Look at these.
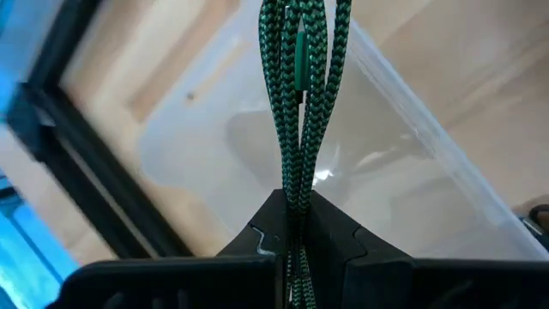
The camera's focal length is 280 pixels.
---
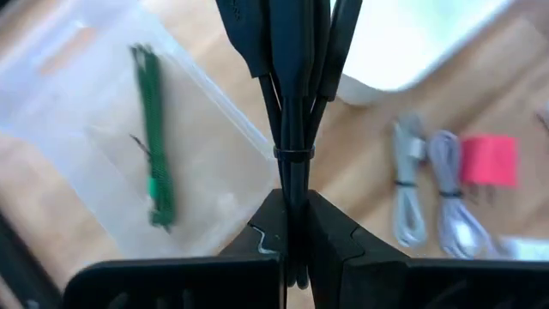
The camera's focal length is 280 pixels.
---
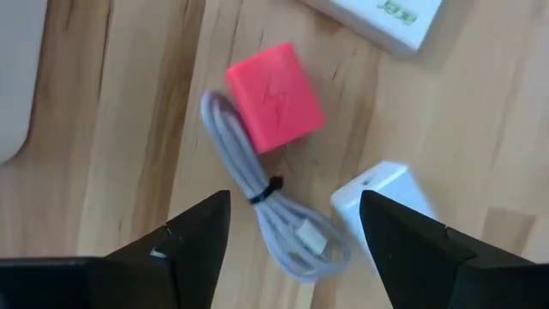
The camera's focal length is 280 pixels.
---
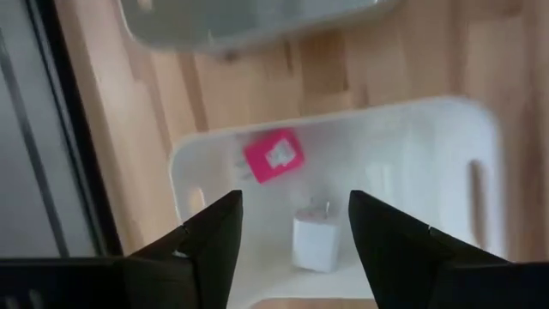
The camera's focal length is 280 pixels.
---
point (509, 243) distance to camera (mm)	223
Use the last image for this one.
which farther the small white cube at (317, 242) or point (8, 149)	point (8, 149)
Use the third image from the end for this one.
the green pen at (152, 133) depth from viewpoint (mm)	269
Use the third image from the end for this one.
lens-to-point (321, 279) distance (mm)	75
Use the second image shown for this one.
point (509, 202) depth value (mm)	247
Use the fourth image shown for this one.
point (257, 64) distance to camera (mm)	244
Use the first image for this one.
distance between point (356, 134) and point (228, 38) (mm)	121
